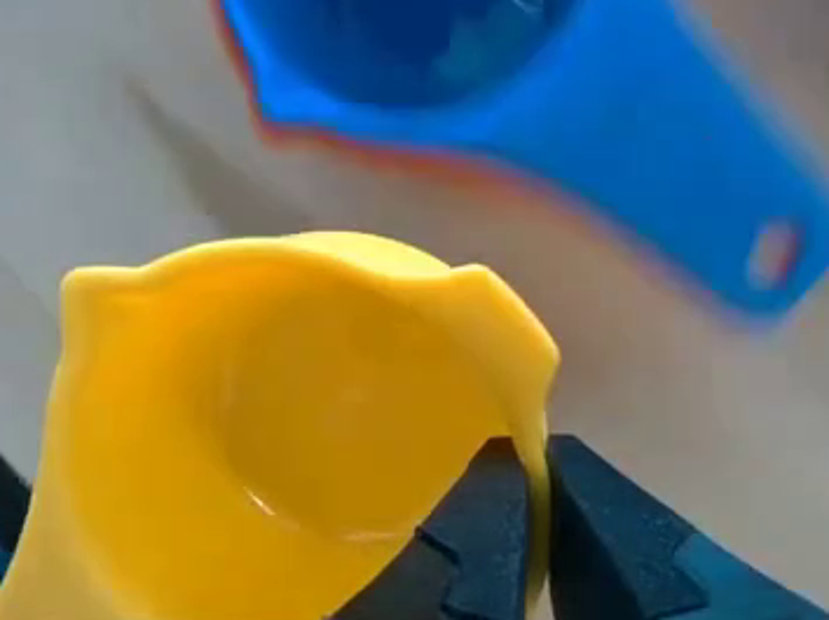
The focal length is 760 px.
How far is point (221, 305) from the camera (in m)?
0.116
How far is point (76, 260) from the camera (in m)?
0.232
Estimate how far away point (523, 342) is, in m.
0.098
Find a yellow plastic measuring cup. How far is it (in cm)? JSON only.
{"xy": [296, 373], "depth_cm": 12.7}
